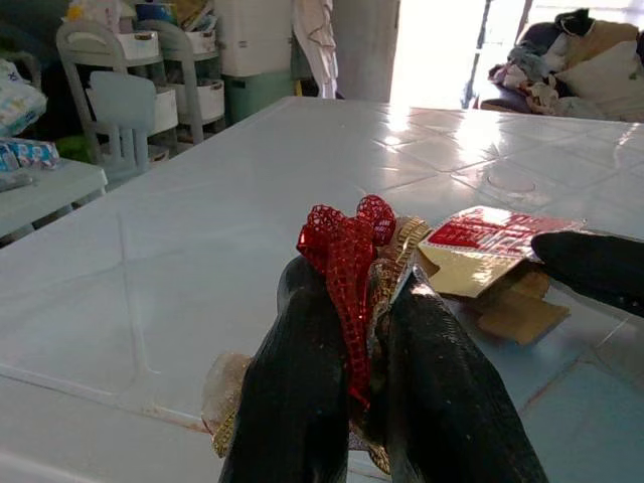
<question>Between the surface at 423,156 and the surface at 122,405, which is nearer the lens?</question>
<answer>surface at 122,405</answer>
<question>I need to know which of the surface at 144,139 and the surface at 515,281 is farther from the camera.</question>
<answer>surface at 144,139</answer>
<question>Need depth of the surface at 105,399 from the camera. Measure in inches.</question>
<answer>7</answer>
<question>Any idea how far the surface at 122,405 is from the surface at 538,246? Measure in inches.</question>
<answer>9</answer>
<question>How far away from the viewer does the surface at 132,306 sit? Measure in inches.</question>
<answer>9</answer>
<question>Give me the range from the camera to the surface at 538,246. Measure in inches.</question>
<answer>9</answer>
